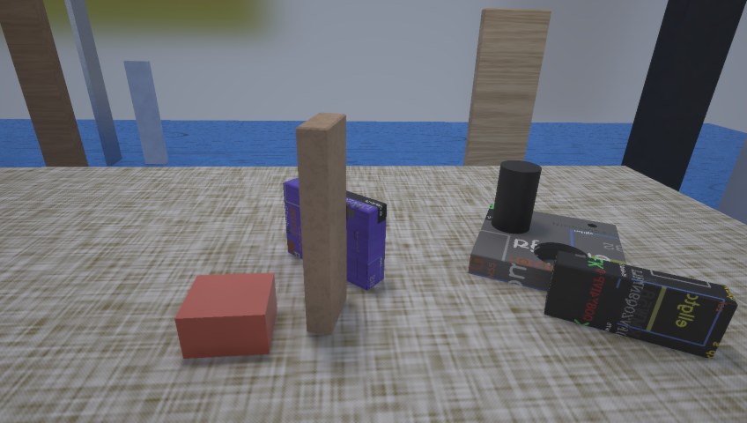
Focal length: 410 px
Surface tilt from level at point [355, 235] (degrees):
90
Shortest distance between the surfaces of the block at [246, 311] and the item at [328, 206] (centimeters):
1.8
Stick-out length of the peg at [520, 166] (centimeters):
4.6
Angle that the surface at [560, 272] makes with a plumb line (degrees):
0
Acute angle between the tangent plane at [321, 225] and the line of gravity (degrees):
0
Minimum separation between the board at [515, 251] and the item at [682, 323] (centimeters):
0.9
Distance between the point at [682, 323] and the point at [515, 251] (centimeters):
9.4
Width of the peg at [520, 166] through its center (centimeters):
2.8
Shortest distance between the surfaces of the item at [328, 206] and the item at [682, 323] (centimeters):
11.4
